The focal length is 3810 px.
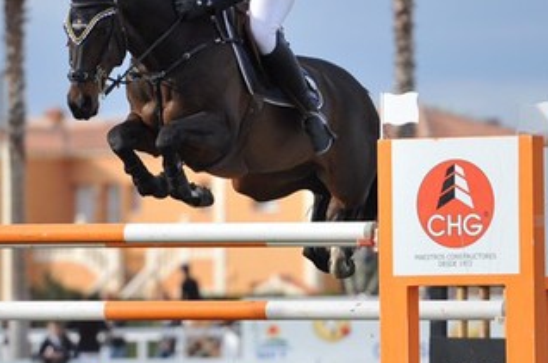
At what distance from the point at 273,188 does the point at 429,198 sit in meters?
4.28

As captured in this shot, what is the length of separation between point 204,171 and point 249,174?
0.90m

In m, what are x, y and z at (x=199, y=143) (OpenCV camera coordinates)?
(-0.31, -0.16, 15.79)

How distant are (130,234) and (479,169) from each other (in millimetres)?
1321

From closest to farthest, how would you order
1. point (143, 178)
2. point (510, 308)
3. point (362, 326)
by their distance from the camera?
point (510, 308)
point (143, 178)
point (362, 326)

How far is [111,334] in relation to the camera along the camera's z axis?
4669 centimetres

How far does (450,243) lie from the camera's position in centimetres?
1350

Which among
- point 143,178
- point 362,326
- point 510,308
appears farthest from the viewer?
point 362,326

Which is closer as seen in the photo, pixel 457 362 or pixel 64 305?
pixel 64 305

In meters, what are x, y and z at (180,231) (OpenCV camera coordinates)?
(-0.33, 0.18, 13.55)

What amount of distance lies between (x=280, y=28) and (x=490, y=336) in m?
3.90

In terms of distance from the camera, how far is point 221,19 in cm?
1634

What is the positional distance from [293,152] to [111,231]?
135 inches

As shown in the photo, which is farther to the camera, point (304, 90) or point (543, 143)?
point (304, 90)

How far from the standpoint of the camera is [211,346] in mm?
51211

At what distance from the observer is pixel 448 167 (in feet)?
44.3

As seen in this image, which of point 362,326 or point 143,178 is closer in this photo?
point 143,178

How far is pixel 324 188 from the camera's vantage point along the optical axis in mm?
18115

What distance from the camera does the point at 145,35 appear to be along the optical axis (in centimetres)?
1580

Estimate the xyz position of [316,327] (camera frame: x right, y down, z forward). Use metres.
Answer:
(0.44, 1.54, 40.09)

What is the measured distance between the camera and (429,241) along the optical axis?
13.6 m

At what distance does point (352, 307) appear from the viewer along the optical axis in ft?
48.9

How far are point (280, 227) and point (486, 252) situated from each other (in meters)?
0.74
